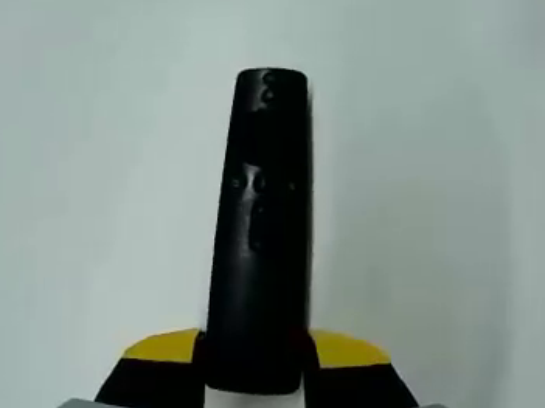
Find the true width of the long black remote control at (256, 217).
3.9 centimeters.

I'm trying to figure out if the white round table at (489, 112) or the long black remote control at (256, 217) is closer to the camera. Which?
The long black remote control.

